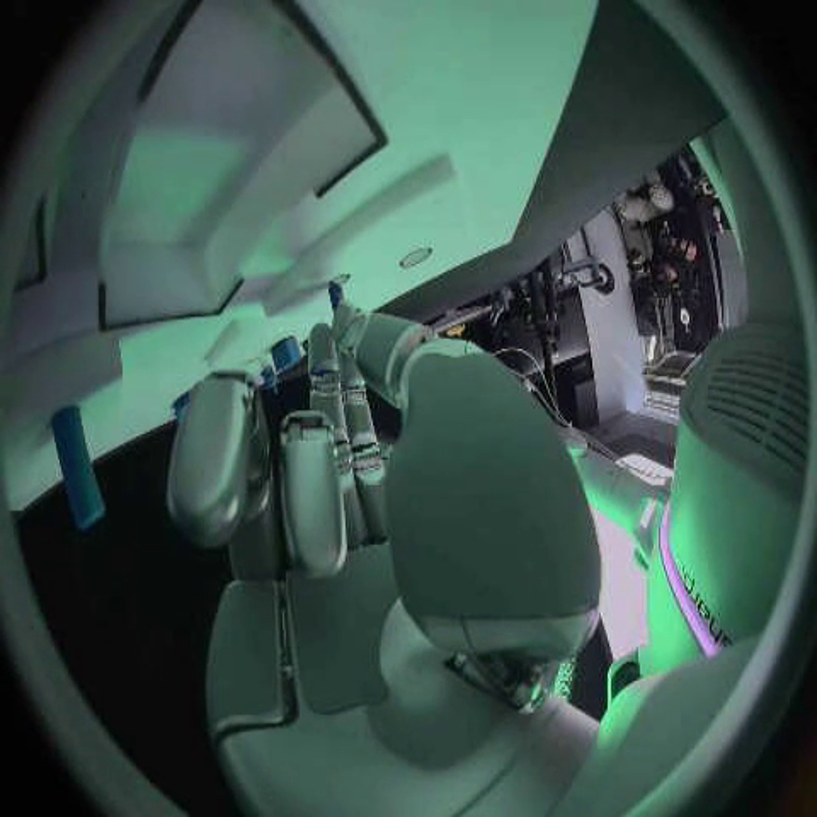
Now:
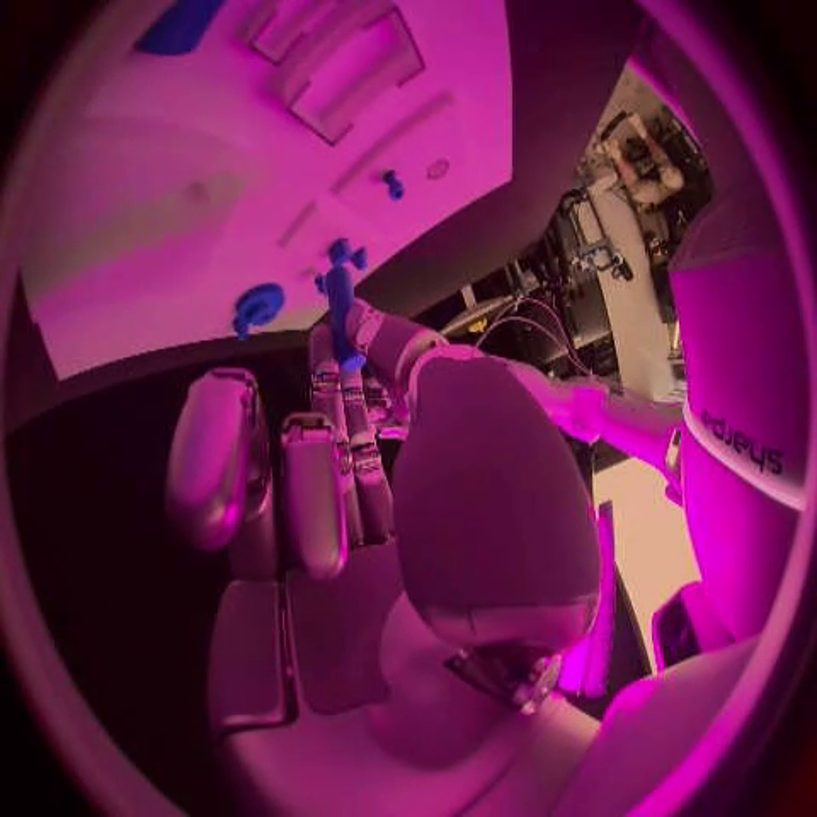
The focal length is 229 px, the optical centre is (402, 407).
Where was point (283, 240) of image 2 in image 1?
[212, 355]
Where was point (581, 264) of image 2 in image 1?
[564, 280]
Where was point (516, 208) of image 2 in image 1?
[511, 258]
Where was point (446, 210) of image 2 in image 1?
[428, 276]
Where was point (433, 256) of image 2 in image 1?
[409, 305]
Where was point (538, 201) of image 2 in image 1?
[536, 250]
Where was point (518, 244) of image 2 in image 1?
[507, 278]
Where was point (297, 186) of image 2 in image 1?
[206, 318]
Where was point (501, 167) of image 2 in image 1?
[504, 232]
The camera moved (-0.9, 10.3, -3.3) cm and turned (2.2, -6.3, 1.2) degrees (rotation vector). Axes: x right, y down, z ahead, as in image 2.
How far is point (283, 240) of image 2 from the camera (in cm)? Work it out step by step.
Same point in image 1: (212, 355)
Lens distortion: too large to triangulate
Depth by eye ≈ 17.6 cm
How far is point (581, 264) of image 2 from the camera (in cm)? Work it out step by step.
Same point in image 1: (564, 280)
Lens distortion: too large to triangulate
Depth by eye ≈ 106.9 cm
